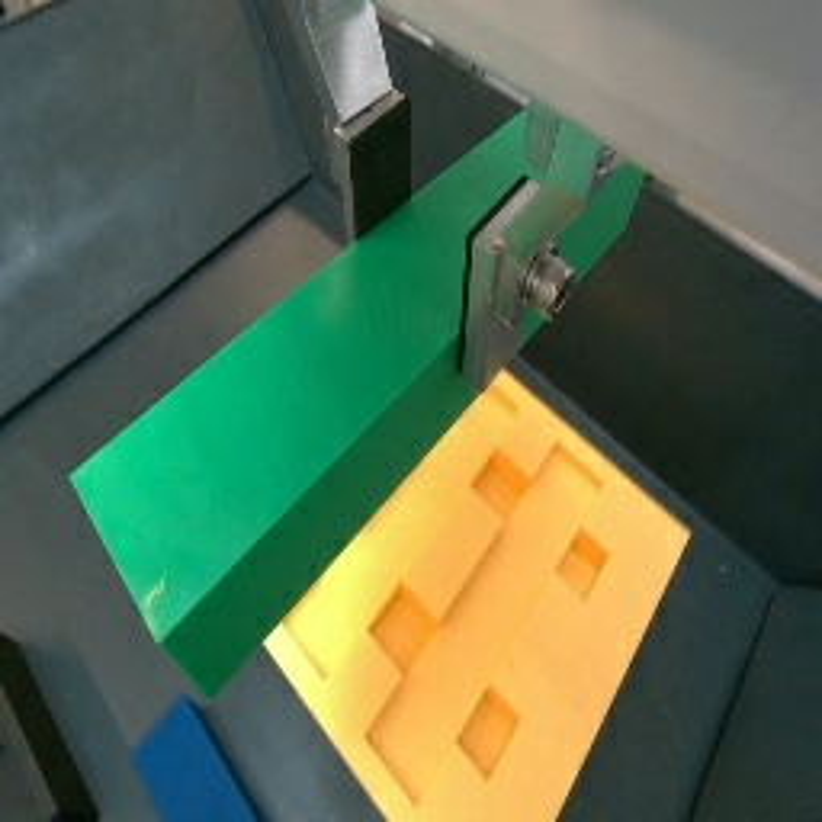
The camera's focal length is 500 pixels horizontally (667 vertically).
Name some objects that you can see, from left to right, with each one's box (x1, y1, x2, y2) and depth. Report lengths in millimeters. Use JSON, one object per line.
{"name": "blue block", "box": [135, 697, 260, 822], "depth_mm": 289}
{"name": "yellow board with recesses", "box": [267, 376, 687, 822], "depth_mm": 312}

